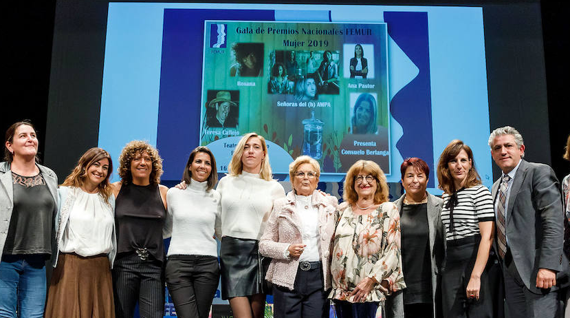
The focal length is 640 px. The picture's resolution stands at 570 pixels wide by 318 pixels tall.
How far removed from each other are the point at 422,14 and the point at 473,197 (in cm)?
294

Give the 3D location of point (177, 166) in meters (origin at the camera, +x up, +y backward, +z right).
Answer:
(-0.06, -5.35, -0.89)

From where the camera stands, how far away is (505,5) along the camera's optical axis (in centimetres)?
574

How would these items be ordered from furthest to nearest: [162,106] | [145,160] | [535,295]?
[162,106] → [145,160] → [535,295]

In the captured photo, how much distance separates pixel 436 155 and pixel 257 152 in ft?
7.59

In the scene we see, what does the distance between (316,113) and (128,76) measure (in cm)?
166

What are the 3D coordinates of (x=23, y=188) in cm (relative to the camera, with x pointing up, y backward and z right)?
(-15, -326, -133)

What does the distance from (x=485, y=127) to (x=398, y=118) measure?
0.76 meters

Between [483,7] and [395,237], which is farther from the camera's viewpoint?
[483,7]

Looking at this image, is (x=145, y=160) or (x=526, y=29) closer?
(x=145, y=160)

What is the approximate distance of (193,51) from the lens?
18.3 feet

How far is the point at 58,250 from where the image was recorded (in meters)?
3.34

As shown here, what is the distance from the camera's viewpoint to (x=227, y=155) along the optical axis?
5.33 metres

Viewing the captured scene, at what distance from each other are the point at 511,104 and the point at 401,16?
1232 millimetres

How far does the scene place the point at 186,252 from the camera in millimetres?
3384

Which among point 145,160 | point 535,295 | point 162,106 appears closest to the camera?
point 535,295

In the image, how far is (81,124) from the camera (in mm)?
5517

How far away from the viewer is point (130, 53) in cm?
564

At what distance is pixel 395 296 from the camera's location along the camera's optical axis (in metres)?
3.19

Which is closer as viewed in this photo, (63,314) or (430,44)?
(63,314)

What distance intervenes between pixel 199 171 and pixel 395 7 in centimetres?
296

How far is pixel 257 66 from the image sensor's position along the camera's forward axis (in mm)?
5521

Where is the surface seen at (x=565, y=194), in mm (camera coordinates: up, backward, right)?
(-184, -3286, 1454)
